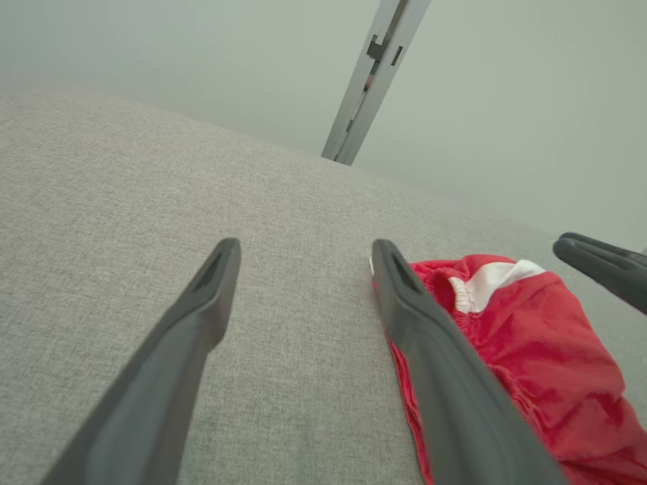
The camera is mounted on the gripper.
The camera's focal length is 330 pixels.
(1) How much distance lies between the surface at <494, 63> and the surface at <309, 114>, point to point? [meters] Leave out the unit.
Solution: 0.367
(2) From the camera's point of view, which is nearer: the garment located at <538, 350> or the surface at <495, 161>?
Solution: garment located at <538, 350>
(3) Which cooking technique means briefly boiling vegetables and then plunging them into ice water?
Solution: Blanching
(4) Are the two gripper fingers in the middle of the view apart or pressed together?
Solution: The gripper is open, with a clear gap between its two fingers.
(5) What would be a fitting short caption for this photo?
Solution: Gripper beside crumpled red and white fabric
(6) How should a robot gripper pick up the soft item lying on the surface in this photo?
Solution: Pinch a raised fold of the fabric gently and lift slowly so it doesn't slip or snag.
